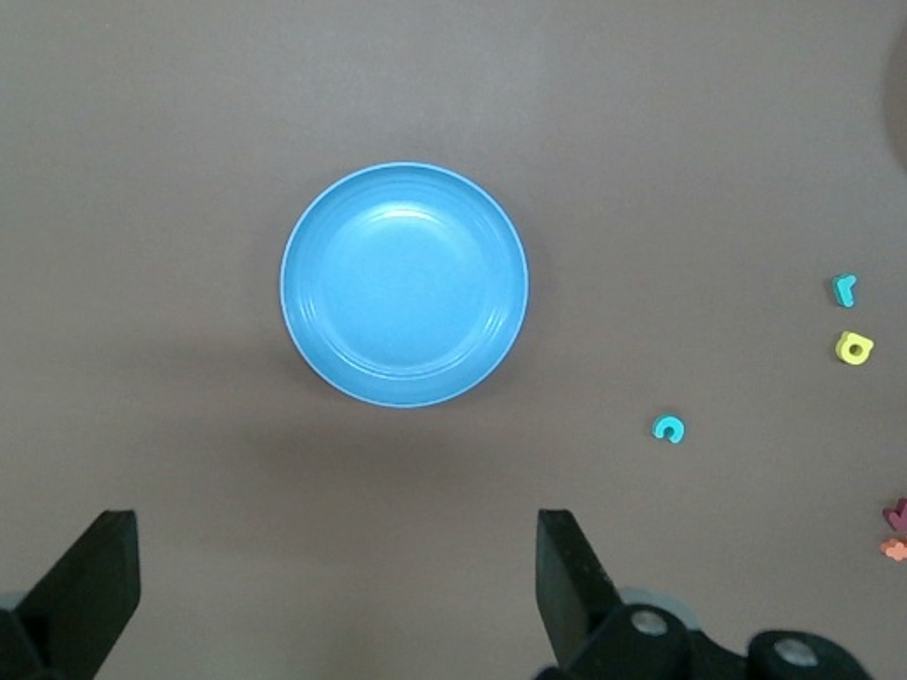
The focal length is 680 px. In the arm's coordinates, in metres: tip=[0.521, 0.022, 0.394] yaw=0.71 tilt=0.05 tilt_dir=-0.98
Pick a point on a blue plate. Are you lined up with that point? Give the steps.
Blue plate: pixel (407, 285)
Going straight down, the gripper lands at: (372, 279)
Error right in the picture ≈ 0.028 m
Error up in the picture ≈ -0.004 m
Picture right, in the arm's axes = (cos(yaw), sin(yaw)) = (cos(0.71), sin(0.71)) = (0.758, 0.652)
Picture up, in the arm's axes = (-sin(yaw), cos(yaw)) = (-0.652, 0.758)
Move = error right × picture right + error up × picture up = 0.028 × (0.758, 0.652) + (-0.004) × (-0.652, 0.758) = (0.024, 0.015) m
Target = tip + move = (0.521, 0.022) + (0.024, 0.015) = (0.545, 0.037) m
Distance to move = √(0.024² + 0.015²) = 0.028 m
Lined up (within 0.02 m)? 0.028 ≥ 0.02, so no
